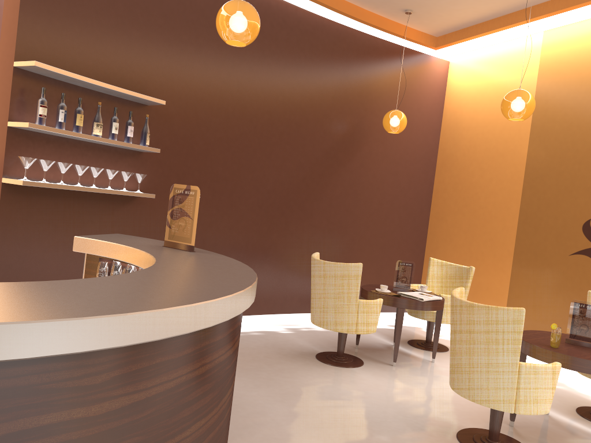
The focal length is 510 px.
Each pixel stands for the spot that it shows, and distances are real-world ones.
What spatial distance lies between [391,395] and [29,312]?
11.3 feet

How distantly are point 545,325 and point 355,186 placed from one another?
2.80m

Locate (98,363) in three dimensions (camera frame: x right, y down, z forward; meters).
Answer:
(-0.58, 0.42, 1.50)

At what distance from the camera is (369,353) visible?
5404 mm

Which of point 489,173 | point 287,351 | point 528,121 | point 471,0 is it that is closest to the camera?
point 287,351

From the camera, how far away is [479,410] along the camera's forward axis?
412 cm

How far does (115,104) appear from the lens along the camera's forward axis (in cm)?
460

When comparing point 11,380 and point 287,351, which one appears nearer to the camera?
point 11,380

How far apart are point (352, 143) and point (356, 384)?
3363mm

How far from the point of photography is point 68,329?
4.49 ft

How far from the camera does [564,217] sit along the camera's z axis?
565 centimetres

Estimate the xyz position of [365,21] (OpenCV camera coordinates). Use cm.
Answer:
(88, -251, 642)

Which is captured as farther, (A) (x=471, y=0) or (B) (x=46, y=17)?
(A) (x=471, y=0)

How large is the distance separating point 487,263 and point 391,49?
3.10 meters

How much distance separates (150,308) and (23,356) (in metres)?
0.38

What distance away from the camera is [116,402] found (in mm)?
1561

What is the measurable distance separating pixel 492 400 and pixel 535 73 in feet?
14.6

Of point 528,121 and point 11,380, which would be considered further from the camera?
point 528,121

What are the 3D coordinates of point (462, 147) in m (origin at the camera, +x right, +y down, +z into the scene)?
(2.30, -1.02, 7.07)

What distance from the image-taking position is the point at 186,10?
5079 millimetres

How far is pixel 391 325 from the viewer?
692 cm

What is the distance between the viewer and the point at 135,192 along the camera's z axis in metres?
4.58

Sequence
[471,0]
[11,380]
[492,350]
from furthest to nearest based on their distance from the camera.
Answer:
[471,0], [492,350], [11,380]
